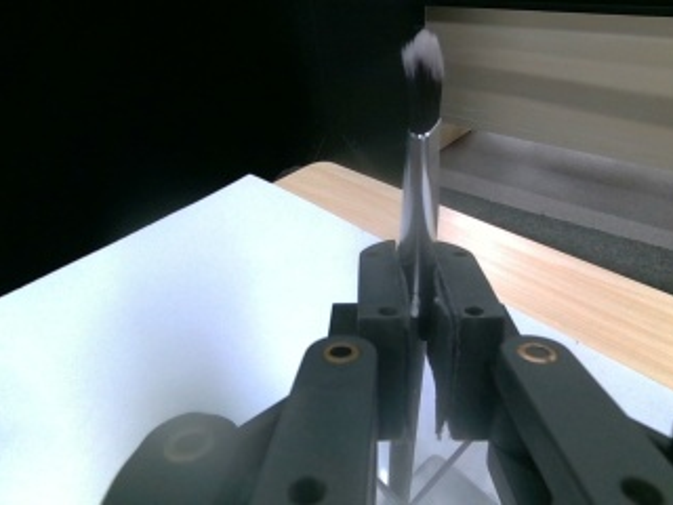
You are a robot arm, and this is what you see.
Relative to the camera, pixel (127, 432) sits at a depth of 286 mm.
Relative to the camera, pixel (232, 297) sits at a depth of 368 mm.
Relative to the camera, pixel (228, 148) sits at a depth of 961 mm.
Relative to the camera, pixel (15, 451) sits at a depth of 289 mm.
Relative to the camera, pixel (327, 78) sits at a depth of 1054 mm.
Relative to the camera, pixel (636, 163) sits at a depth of 1205 mm.
